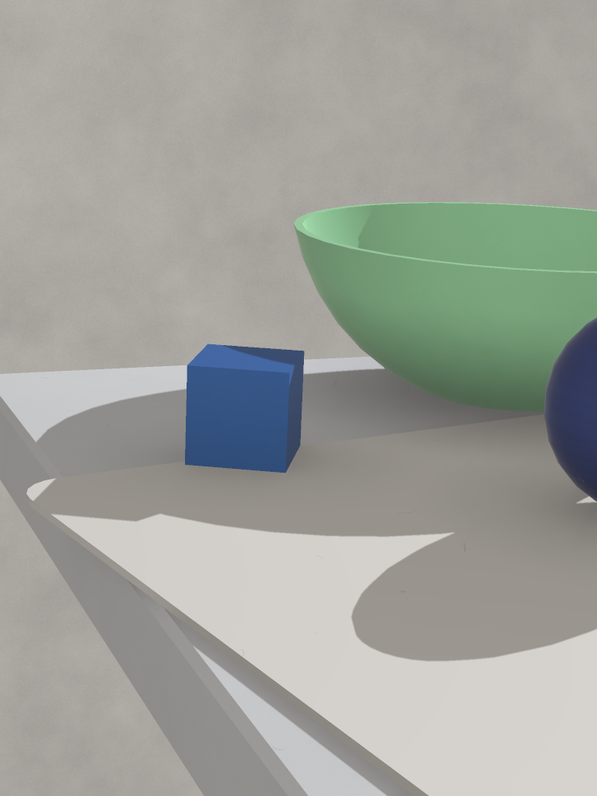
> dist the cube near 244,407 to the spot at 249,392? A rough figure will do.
My estimate is 5 millimeters.
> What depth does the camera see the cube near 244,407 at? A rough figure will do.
That's 442 millimeters.
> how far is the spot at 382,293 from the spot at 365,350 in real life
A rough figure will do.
Close to 44 millimeters.
